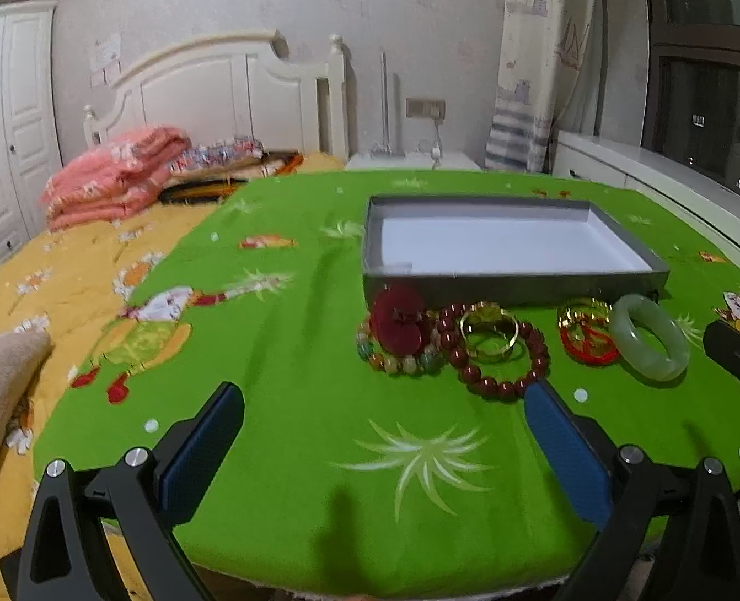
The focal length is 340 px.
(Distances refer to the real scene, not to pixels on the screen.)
The vector from the spot at pixel 343,33 to the spot at pixel 394,57 has a length of 25 cm.
The spot at pixel 343,33 lies at roughly 114 cm from the camera.
The distance from the camera to the spot at pixel 275,46 comes out to 117 cm.
From the lens, the spot at pixel 404,346 is about 21 cm away.
Of the spot at pixel 451,67 and the spot at pixel 381,409, the one with the larger depth is the spot at pixel 451,67.
